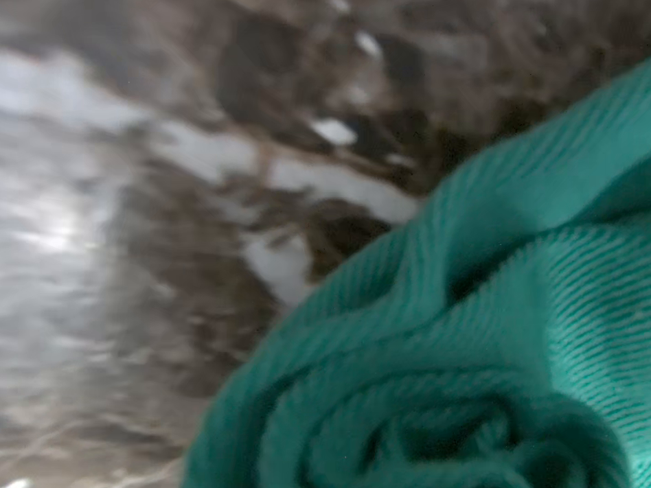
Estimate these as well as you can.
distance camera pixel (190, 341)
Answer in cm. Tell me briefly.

In this image, the depth of pixel (190, 341) is roughly 8.0 cm.

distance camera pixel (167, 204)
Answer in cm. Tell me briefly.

In this image, the depth of pixel (167, 204) is roughly 7.1 cm.

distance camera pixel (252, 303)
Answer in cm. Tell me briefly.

In this image, the depth of pixel (252, 303) is roughly 7.8 cm.

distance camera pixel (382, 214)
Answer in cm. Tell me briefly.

In this image, the depth of pixel (382, 214) is roughly 7.4 cm.

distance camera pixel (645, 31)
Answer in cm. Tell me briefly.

In this image, the depth of pixel (645, 31) is roughly 6.6 cm.

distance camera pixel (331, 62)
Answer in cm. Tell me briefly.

In this image, the depth of pixel (331, 62) is roughly 6.5 cm.

